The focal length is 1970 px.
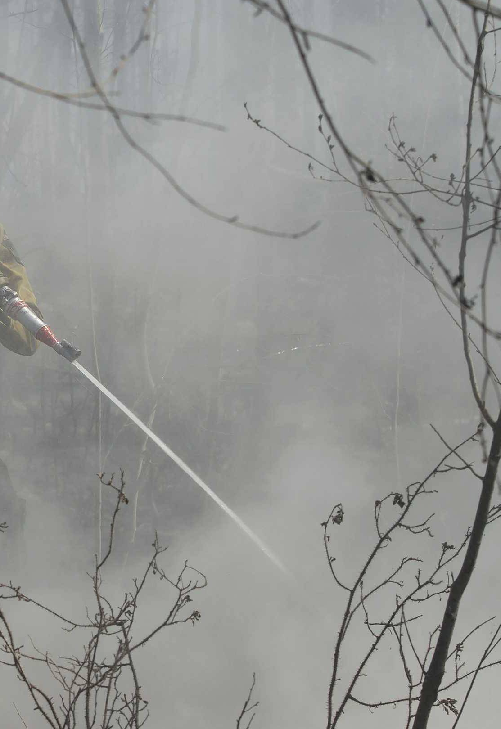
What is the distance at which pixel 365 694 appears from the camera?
10295 millimetres

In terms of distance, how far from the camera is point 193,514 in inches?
537

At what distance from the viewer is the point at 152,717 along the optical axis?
967cm

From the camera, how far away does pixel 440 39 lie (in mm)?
2267

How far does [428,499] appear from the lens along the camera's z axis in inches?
566

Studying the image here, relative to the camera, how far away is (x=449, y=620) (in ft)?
13.7

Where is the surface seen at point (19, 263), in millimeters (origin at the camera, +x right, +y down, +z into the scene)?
(-1265, -554, 10771)

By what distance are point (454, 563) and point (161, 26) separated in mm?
11662

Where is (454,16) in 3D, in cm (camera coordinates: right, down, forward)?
(200, -342, 1930)

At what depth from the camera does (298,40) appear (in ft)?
6.67

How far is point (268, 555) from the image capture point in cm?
1205

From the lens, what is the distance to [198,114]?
1871 centimetres

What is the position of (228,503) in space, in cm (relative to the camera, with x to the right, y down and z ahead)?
(-15, 97, 1377)
